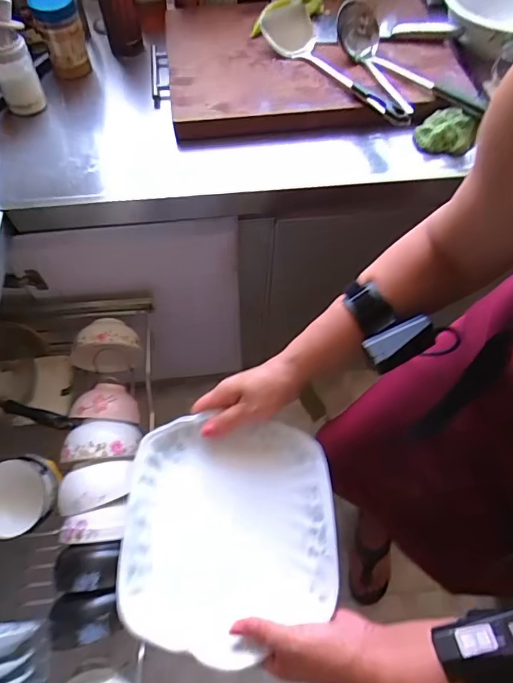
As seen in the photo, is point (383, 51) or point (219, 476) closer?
point (219, 476)

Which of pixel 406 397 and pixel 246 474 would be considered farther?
pixel 406 397

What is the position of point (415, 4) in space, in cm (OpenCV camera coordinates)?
(30.3, -64.3, 86.3)

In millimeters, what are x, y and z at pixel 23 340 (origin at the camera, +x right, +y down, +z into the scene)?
(-448, -3, 879)

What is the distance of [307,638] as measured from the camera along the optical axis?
394mm

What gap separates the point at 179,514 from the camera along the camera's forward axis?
0.47 m

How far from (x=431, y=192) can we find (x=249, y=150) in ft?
0.97

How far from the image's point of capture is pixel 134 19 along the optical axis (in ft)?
2.62

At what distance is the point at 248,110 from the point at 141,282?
1.122 feet

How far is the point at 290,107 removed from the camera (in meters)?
0.72

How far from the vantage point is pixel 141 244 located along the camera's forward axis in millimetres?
752

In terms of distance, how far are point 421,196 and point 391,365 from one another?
396mm

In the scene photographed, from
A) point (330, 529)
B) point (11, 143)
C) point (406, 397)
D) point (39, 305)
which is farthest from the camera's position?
point (39, 305)

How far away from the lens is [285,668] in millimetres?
395

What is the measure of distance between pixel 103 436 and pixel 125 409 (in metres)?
0.07

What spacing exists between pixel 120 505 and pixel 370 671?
17.73 inches

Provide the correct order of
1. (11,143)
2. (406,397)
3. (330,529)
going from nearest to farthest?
(330,529) → (406,397) → (11,143)

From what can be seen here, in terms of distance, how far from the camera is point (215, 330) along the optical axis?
948 millimetres

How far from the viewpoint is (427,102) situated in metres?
0.72

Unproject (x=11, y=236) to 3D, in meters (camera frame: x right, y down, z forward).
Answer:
(-0.384, -0.165, 0.708)

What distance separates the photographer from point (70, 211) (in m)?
0.68

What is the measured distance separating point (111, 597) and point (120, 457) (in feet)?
0.63

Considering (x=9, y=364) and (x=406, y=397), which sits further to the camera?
(x=9, y=364)
